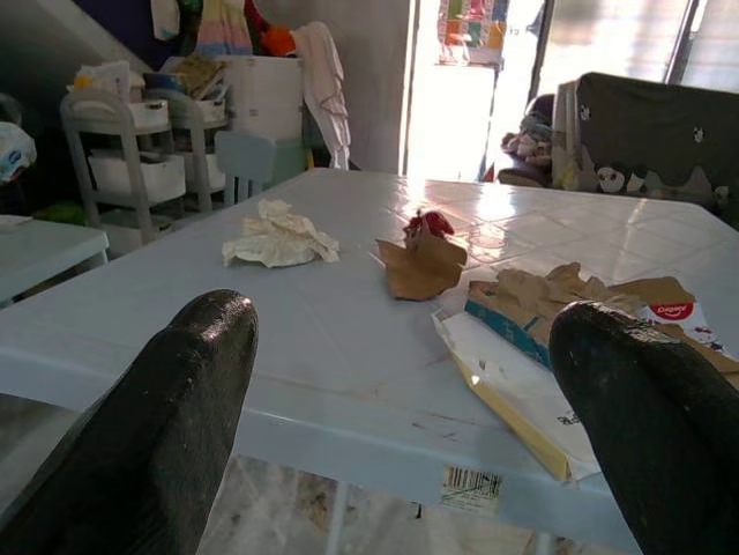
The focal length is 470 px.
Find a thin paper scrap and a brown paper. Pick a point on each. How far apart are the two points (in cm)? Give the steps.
Thin paper scrap: at (278, 239), depth ≈ 51.5 cm
Brown paper: at (422, 271), depth ≈ 47.6 cm
Gap in the image plane ≈ 15.7 cm
Depth gap = 51.5 - 47.6 = 3.9 cm
Distance = √(gap in the image plane² + depth gap²) = √(15.7² + 3.9²) = 16.2 cm
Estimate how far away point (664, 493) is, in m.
0.07
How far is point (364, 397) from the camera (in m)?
0.30
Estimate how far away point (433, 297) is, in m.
0.44
